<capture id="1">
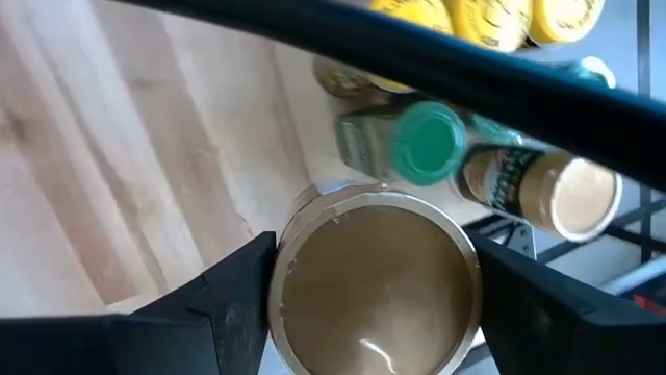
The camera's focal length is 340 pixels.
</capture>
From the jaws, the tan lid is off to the right as seen in the photo.
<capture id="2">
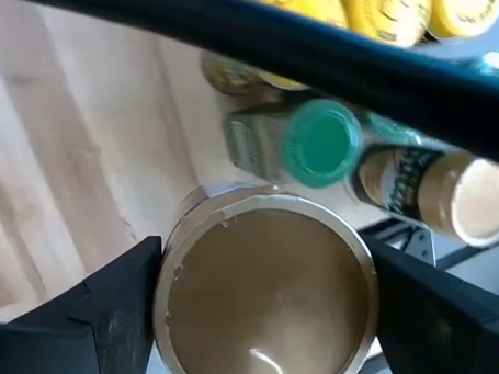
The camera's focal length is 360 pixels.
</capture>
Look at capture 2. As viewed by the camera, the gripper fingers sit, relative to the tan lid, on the left.
